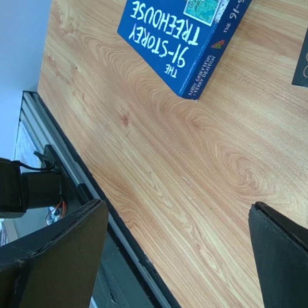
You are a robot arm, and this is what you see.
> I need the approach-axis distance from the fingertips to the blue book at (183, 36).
roughly 0.181 metres
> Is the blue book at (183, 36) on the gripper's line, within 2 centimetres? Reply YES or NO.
YES
